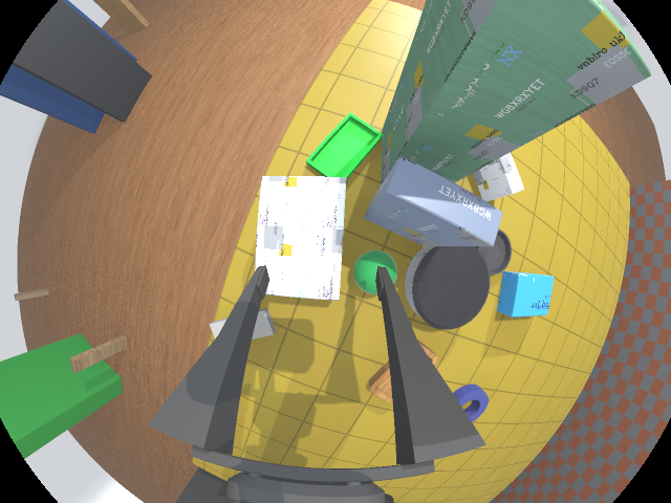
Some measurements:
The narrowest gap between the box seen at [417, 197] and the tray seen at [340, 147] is 31 millimetres.
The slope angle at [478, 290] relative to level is 0°.
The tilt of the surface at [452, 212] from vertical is 90°.
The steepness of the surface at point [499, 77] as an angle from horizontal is 90°.
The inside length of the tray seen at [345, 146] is 65 millimetres.
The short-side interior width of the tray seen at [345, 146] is 36 millimetres.
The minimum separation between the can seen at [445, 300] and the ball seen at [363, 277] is 13 millimetres.
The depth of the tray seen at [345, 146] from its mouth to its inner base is 8 millimetres.
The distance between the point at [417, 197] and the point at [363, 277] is 99 millimetres.
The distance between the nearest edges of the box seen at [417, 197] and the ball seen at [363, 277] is 23 millimetres.
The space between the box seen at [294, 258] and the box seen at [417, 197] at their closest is 19 millimetres.
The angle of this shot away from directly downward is 2°.
